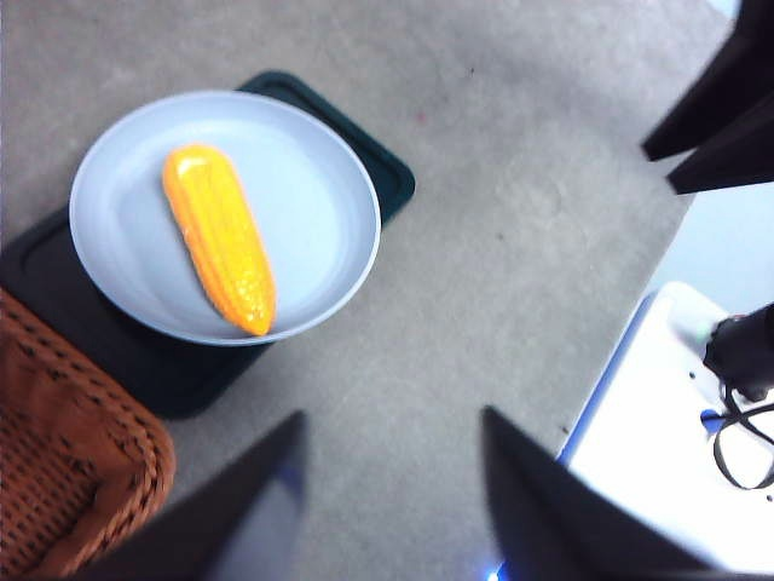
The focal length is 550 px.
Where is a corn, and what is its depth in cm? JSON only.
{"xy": [219, 254], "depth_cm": 35.2}
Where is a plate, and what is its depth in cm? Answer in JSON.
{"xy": [122, 259], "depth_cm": 36.1}
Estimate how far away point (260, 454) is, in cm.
9.8
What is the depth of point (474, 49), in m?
0.561
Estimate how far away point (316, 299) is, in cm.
38.8
